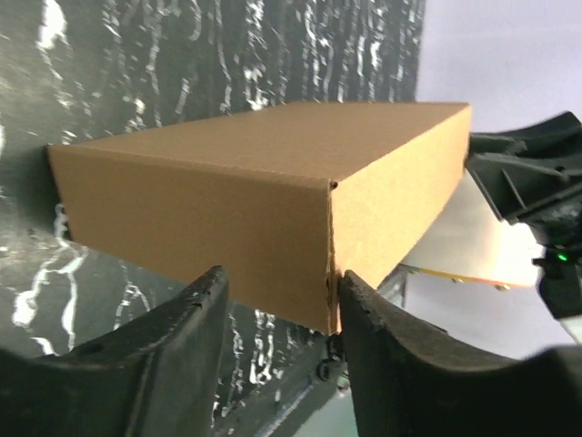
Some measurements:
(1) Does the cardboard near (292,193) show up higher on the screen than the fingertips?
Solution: yes
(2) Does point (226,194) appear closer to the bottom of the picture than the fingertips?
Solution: no
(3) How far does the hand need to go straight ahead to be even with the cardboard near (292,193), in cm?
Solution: 1.3
